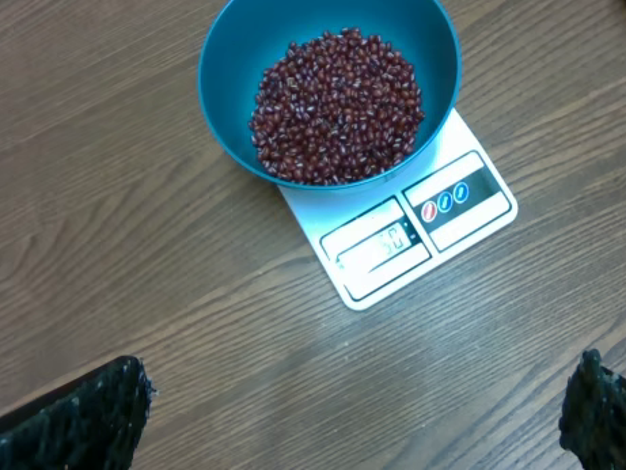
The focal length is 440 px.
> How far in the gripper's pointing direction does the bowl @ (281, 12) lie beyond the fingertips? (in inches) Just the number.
11.4
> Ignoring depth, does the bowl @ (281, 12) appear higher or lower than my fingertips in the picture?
higher
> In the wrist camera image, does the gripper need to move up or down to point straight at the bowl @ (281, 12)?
up
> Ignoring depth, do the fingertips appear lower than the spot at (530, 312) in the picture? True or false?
true
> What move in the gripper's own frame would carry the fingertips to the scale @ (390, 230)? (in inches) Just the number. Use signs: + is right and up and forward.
[0.8, -3.1, 9.0]
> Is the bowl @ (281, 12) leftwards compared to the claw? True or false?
true
